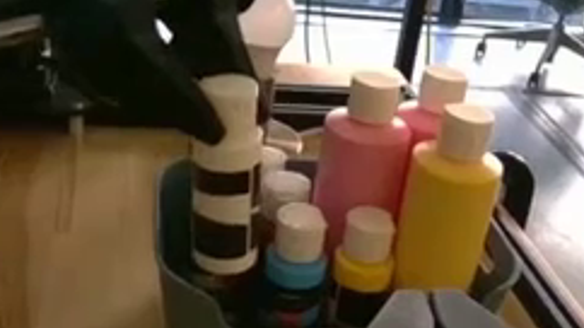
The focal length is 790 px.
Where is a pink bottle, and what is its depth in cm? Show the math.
Location: (363, 157)
Edge pixels: (322, 156), (405, 169)
Apparent size = sqrt((405 - 322)^2 + (169 - 156)^2) = 84 px
Actual size: about 4.7 cm
Depth = focal length * actual size / apparent size = 790 * 4.7 / 84 = 44.2 cm
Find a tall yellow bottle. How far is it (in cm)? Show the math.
Location: (454, 167)
Edge pixels: (407, 190), (492, 208)
Apparent size = sqrt((492 - 407)^2 + (208 - 190)^2) = 87 px
Actual size: about 4.6 cm
Depth = focal length * actual size / apparent size = 790 * 4.6 / 87 = 41.8 cm
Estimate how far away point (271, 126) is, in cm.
71.8
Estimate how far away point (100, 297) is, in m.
0.489
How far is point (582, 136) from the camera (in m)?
3.128
